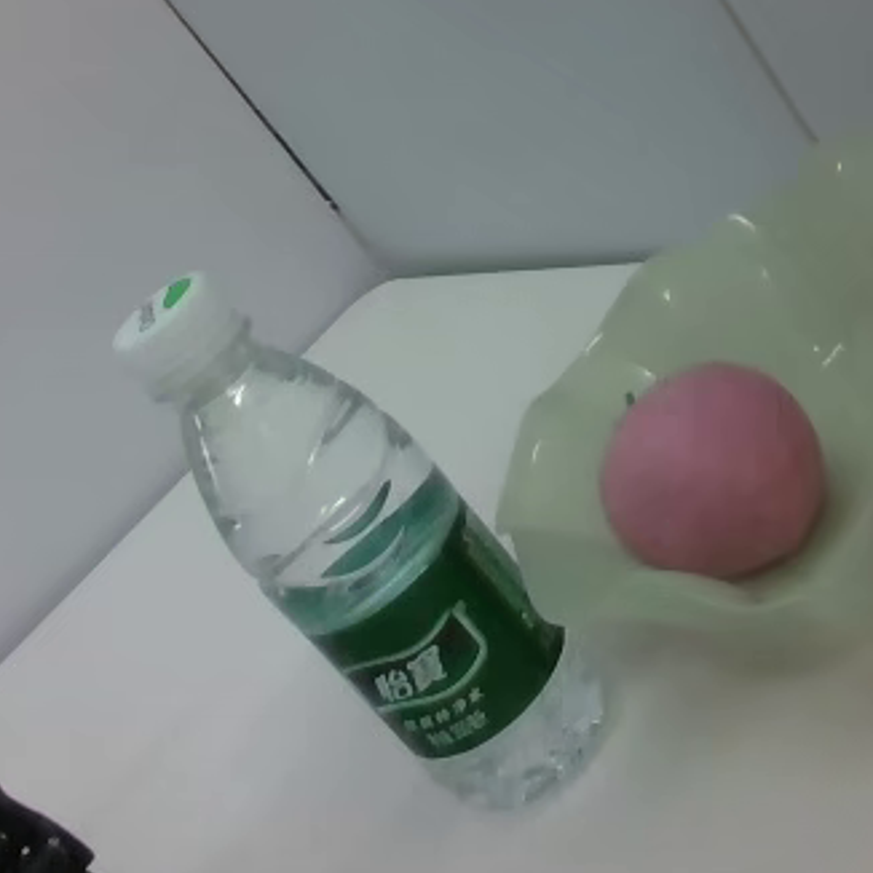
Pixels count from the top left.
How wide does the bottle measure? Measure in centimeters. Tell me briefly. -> I'd say 5.7 cm.
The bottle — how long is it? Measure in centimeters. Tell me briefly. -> Roughly 18.1 cm at its longest.
